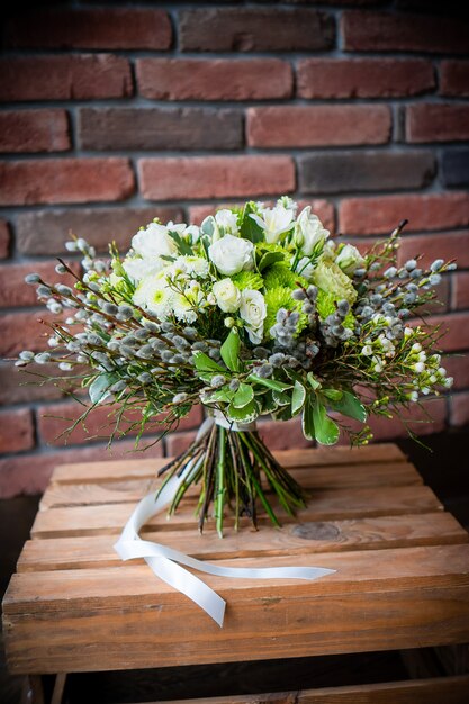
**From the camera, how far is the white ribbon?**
0.947 meters

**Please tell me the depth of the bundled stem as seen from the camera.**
1.026 meters

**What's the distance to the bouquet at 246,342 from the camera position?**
0.942 meters

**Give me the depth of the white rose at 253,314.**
0.889 meters

